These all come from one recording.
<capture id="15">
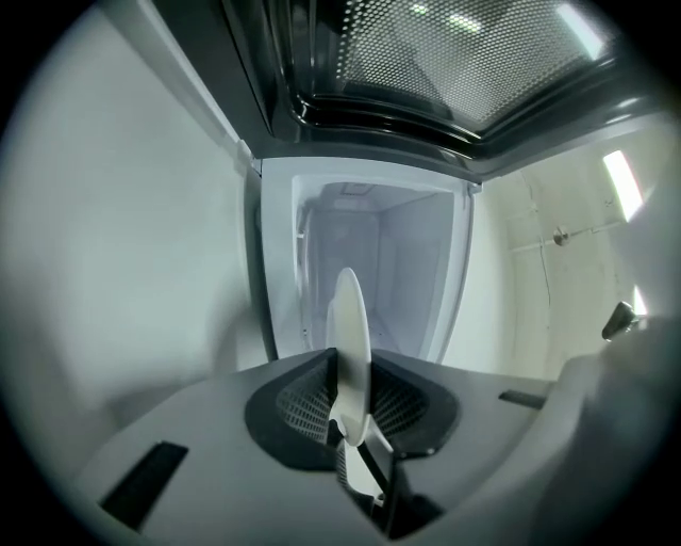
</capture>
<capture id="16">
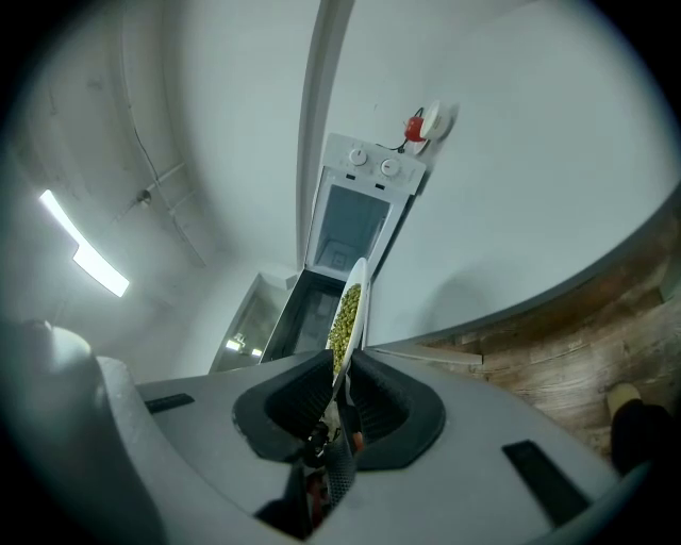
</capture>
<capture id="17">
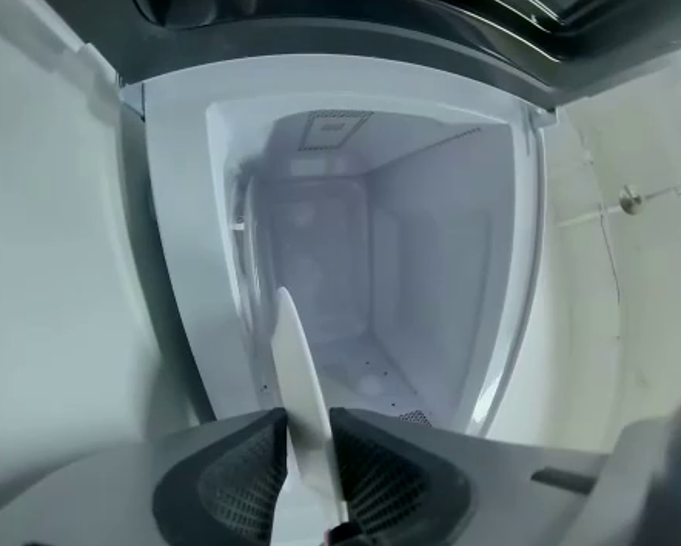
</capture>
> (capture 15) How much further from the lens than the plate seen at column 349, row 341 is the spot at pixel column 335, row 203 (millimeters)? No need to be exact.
~260 mm.
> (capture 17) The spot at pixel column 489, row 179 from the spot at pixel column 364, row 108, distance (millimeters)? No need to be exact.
~102 mm.
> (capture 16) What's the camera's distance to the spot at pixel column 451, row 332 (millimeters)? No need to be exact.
~172 mm.
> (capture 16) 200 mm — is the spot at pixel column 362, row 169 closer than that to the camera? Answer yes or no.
No.
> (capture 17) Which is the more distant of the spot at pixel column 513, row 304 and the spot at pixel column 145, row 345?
The spot at pixel column 513, row 304.
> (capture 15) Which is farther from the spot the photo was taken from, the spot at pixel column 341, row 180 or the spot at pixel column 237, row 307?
The spot at pixel column 341, row 180.
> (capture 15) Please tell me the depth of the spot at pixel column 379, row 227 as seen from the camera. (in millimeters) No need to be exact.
~410 mm.
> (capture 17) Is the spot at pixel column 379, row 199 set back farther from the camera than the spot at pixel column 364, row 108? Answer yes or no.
Yes.
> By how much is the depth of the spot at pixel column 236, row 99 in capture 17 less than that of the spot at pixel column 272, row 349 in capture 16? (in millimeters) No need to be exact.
261 mm.
